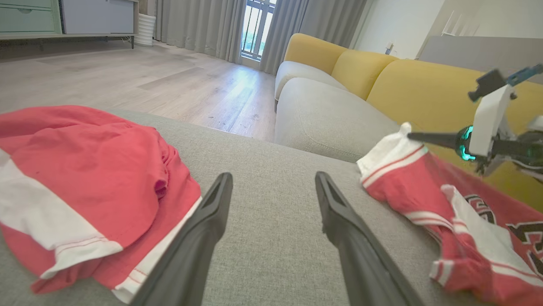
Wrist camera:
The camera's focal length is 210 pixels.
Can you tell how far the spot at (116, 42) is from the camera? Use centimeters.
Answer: The spot at (116, 42) has a depth from the camera of 246.4 cm.
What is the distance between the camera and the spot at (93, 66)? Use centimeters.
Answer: Looking through the camera, the spot at (93, 66) is about 156.1 cm away.
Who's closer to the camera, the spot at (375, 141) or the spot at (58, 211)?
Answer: Of the spot at (375, 141) and the spot at (58, 211), nearest the camera position is the spot at (58, 211).
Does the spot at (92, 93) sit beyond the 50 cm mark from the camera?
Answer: yes
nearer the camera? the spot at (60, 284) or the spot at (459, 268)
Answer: Of the spot at (60, 284) and the spot at (459, 268), nearest the camera position is the spot at (60, 284).
